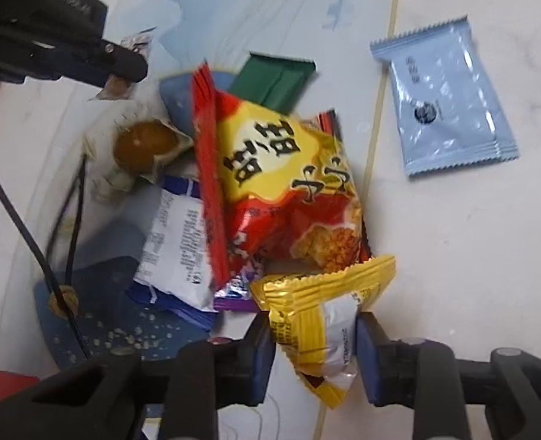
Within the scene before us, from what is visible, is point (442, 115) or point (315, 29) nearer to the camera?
point (442, 115)

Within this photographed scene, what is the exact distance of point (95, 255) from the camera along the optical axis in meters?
0.300

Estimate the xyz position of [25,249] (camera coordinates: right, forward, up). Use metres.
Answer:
(-0.213, 0.340, -0.025)

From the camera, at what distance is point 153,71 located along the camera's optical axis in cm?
34.0

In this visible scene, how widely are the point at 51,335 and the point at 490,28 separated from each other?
1.211ft

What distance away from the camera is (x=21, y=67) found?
0.740 feet

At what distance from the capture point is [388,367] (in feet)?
0.311

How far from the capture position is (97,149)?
33.7 centimetres

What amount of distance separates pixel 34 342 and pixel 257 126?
253 millimetres

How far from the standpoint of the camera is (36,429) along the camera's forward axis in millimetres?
58

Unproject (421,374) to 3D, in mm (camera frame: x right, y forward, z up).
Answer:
(30, 81, -31)

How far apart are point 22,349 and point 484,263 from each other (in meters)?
0.336

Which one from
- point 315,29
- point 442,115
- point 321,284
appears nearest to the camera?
point 321,284

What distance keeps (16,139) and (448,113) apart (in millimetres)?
412

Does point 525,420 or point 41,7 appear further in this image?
point 41,7

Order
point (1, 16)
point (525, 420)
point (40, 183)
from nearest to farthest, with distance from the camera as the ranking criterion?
point (525, 420) → point (1, 16) → point (40, 183)

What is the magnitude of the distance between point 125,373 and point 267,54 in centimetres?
24.2

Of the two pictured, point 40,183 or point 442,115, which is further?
point 40,183

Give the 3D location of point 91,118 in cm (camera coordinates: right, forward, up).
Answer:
(-15.6, 35.5, 8.7)

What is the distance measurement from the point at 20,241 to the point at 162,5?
0.815ft

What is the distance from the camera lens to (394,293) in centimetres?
20.8

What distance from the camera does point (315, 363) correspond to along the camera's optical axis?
12.7 centimetres

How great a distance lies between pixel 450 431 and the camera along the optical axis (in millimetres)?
59
